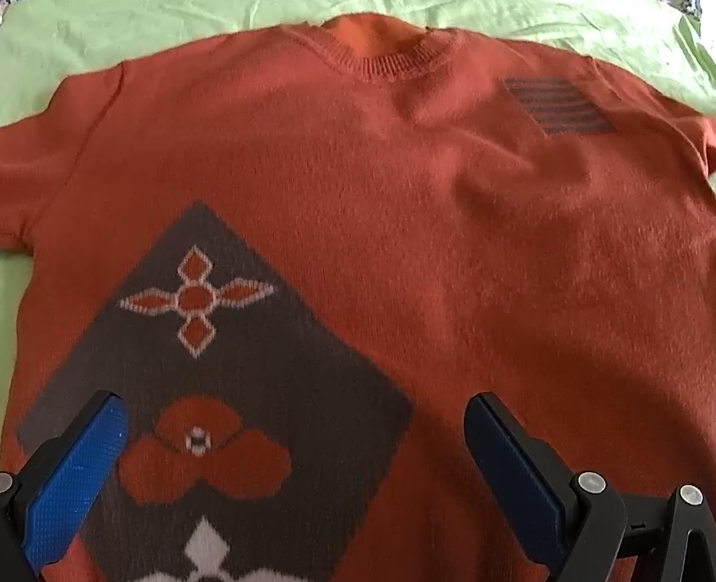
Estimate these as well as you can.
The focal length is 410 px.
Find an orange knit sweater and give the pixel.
(x=371, y=200)

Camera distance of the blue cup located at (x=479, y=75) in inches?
Not in view

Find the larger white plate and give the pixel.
No larger white plate in view

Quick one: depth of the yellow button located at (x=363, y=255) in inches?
Not in frame

